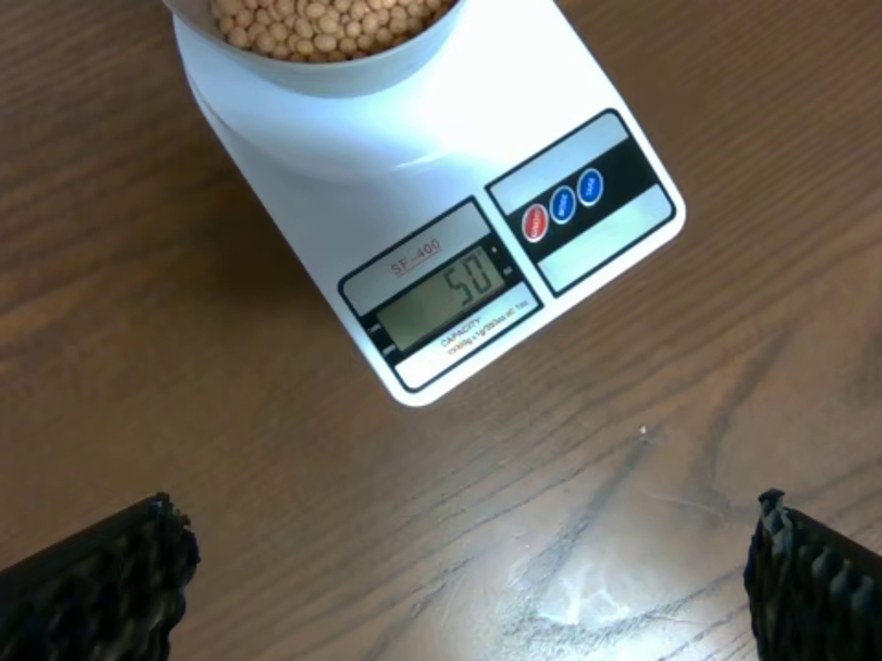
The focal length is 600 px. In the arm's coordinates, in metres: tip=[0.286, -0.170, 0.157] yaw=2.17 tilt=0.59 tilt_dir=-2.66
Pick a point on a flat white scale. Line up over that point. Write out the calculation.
Flat white scale: at (315, 166)
Going straight down, the gripper lands at: (442, 457)
Gap right in the picture ≈ -0.052 m
Gap up in the picture ≈ 0.113 m
Picture right, in the arm's axes = (cos(yaw), sin(yaw)) = (cos(2.17), sin(2.17)) = (-0.564, 0.826)
Picture up, in the arm's axes = (-sin(yaw), cos(yaw)) = (-0.826, -0.564)
Move = gap right · picture right + gap up · picture up = -0.052 · (-0.564, 0.826) + 0.113 · (-0.826, -0.564) = (-0.064, -0.107) m
Goal = tip + move = (0.286, -0.170) + (-0.064, -0.107) = (0.222, -0.277) m
Length of the move = √((-0.064)² + (-0.107)²) = 0.125 m
Lined up already (within 0.02 m)? 0.125 ≥ 0.02, so no
